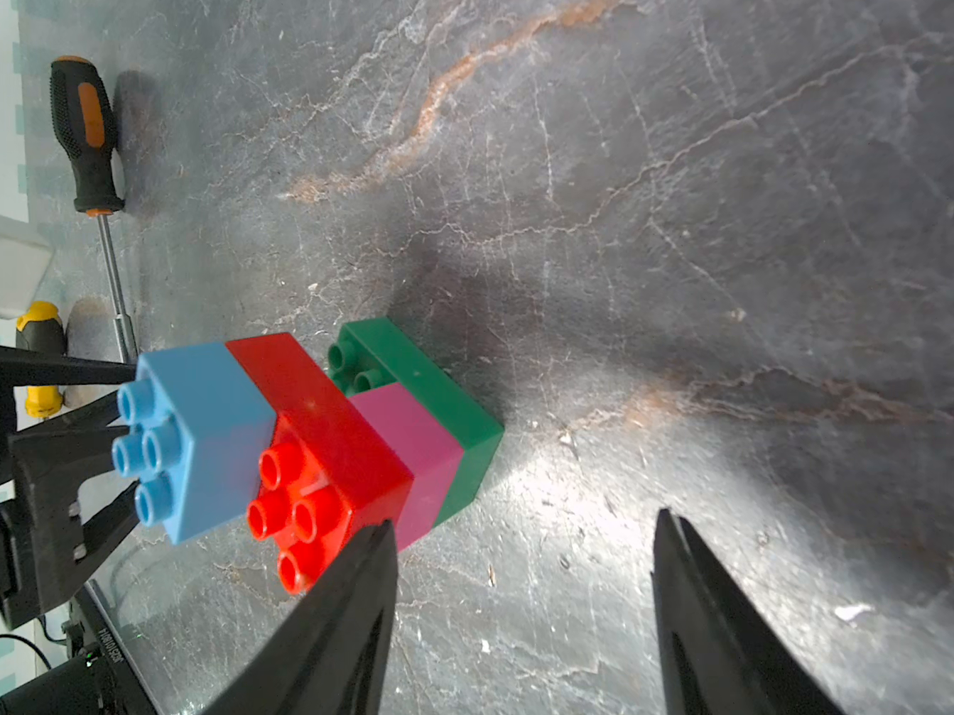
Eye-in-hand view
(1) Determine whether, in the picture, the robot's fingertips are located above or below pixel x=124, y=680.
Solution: above
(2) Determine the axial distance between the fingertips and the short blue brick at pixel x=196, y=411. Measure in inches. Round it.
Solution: 1 inch
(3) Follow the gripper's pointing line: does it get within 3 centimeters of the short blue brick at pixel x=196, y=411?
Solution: no
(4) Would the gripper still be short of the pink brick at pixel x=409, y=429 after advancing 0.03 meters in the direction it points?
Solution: yes
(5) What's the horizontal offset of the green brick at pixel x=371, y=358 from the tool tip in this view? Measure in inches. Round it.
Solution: left 2 inches
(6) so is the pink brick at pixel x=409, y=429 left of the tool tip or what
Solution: yes
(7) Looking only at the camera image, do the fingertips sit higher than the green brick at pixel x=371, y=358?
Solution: no
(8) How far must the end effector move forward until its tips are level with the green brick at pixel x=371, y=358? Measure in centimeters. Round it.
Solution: 7 centimeters
